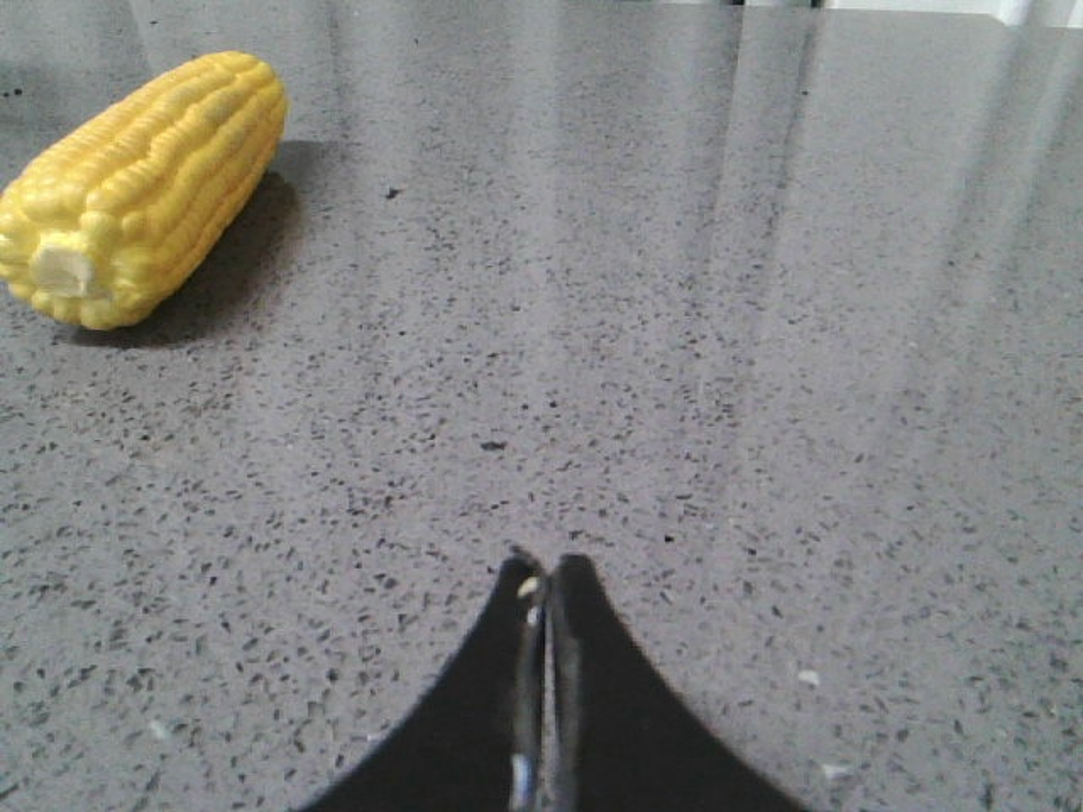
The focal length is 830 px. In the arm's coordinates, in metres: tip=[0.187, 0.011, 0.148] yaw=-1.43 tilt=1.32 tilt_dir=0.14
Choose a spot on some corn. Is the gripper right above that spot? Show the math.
Corn: at (146, 188)
Going straight down, the gripper lands at: (553, 775)
Offset right in the image ≈ -0.107 m
Offset up in the image ≈ 0.138 m
Image right, in the arm's axes = (cos(yaw), sin(yaw)) = (cos(-1.43), sin(-1.43)) = (0.140, -0.990)
Image up, in the arm's axes = (-sin(yaw), cos(yaw)) = (0.990, 0.140)
Move = offset right × image right + offset up × image up = -0.107 × (0.140, -0.990) + 0.138 × (0.990, 0.140) = (0.122, 0.125) m
Goal = tip + move = (0.187, 0.011) + (0.122, 0.125) = (0.309, 0.136) m
Distance to move = √(0.122² + 0.125²) = 0.175 m
Lined up (within 0.02 m)? 0.175 ≥ 0.02, so no
